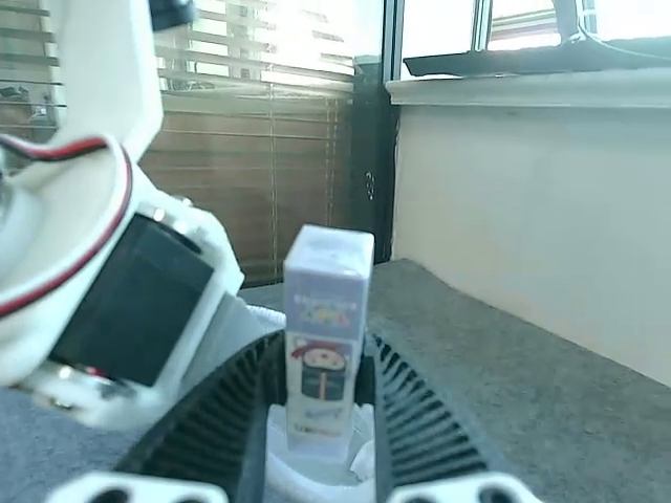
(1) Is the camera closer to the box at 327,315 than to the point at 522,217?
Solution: yes
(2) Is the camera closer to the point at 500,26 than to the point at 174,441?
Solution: no
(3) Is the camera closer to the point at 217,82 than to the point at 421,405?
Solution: no
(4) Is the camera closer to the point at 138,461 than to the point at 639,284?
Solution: yes
